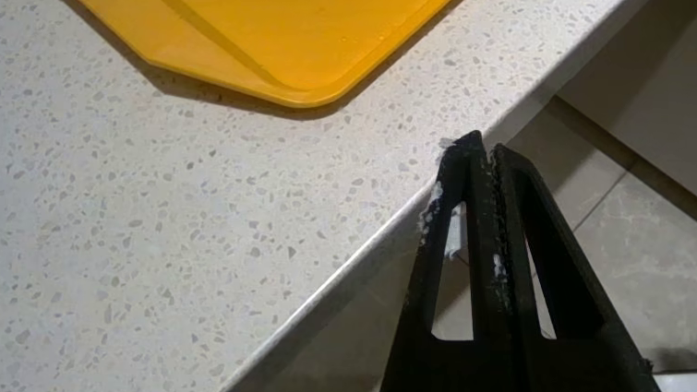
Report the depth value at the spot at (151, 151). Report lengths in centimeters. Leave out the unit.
28.3
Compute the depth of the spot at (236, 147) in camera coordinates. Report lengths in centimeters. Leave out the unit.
27.8
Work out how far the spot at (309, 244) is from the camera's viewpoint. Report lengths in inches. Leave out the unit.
10.0
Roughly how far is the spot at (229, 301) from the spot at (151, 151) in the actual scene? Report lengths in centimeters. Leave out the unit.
8.1
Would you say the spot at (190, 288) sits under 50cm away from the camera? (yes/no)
Yes.
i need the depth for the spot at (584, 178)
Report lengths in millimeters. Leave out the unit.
1109
